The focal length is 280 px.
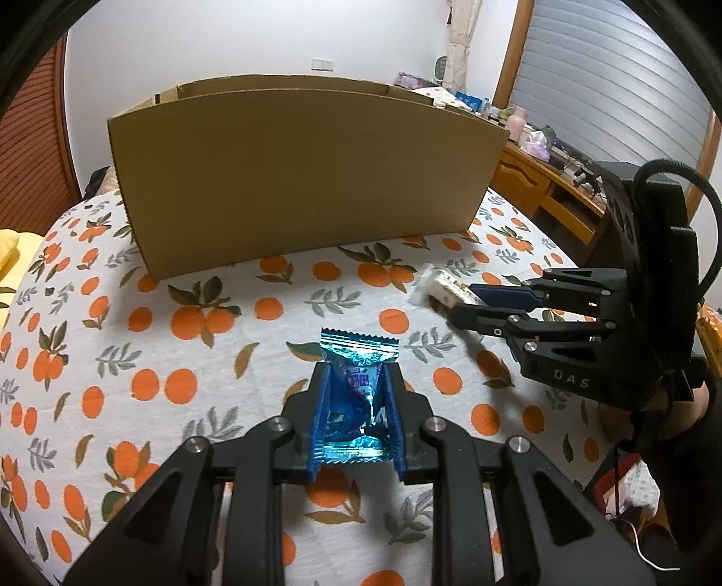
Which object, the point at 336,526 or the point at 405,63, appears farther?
the point at 405,63

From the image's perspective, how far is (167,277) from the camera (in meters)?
0.167

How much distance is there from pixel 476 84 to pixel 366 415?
7.550 feet

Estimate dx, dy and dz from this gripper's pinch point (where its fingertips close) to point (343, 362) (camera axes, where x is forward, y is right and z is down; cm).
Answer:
(-0.5, -0.7, -0.6)

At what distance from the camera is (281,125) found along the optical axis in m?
0.126

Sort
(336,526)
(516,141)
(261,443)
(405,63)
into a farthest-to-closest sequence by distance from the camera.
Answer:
(405,63) > (516,141) > (336,526) > (261,443)

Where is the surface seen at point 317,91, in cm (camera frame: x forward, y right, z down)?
(11.7, -2.2, -11.2)

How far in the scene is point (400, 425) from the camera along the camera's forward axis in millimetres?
81

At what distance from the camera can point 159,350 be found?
0.131m

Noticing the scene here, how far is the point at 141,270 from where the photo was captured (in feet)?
0.547

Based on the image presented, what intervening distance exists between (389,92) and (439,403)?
0.404 m

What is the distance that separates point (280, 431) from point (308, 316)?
3.96 inches

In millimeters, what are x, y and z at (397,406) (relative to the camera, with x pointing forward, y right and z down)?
(90, 13, 37)

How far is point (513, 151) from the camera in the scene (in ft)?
3.615

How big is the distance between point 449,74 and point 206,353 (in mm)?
2269

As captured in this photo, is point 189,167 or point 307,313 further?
point 307,313

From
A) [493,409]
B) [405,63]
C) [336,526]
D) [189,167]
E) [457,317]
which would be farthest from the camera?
[405,63]

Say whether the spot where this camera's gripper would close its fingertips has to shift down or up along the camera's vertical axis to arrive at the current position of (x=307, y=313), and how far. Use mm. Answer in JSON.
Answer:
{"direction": "up", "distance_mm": 26}

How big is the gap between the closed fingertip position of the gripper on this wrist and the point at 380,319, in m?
0.054

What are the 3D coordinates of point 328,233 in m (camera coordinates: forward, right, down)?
(0.207, -0.023, -0.050)

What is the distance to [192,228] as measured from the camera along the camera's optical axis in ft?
0.491

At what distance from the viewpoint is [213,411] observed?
0.385ft

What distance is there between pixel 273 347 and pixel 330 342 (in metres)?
0.040

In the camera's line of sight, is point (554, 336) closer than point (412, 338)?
Yes

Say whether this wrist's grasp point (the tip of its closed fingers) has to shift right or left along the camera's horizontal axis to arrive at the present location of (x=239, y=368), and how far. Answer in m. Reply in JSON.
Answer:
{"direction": "left", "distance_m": 0.064}

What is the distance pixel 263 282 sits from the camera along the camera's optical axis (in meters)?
0.182

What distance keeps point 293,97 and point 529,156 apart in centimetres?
148.7
